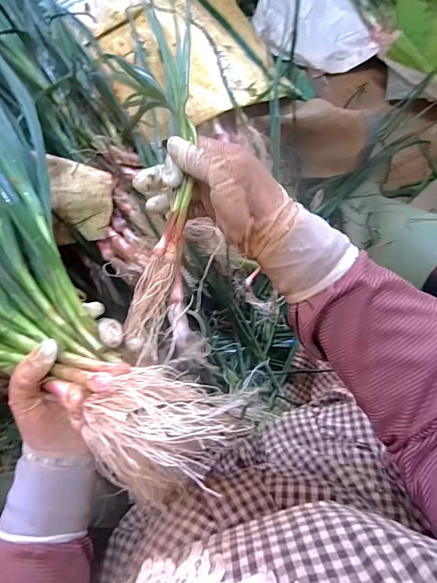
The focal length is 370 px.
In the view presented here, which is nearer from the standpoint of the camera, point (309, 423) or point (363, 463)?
point (363, 463)

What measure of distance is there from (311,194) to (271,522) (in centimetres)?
53.8

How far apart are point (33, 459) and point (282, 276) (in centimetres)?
23.7

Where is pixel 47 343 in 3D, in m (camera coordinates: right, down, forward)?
(-0.126, 0.038, 0.269)

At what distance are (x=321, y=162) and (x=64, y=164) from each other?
40.4 centimetres

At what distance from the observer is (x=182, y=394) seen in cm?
27.5

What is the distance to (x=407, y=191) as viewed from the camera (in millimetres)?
714

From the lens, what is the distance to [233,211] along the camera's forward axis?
26.0 cm

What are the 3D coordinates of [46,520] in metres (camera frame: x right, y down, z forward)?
(-0.125, 0.165, 0.274)

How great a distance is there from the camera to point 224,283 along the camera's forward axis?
1.768 ft

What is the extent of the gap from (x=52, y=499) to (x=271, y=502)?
6.48 inches

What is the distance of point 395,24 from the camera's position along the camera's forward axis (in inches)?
27.61

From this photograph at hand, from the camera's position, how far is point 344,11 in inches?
29.26

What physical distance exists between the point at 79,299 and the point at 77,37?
1.431 ft

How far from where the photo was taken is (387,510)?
1.060ft

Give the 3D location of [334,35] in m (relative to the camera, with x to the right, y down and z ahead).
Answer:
(0.244, -0.542, 0.763)

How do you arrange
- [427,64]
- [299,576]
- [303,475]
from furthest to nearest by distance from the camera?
[427,64], [303,475], [299,576]

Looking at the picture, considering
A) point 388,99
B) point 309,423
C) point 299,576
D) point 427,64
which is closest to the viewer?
point 299,576

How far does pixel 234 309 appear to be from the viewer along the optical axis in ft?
1.733

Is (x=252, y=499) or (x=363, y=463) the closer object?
(x=252, y=499)

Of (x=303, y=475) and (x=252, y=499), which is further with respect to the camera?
(x=303, y=475)

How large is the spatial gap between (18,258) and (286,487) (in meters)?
0.286

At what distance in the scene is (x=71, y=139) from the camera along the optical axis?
44.9cm
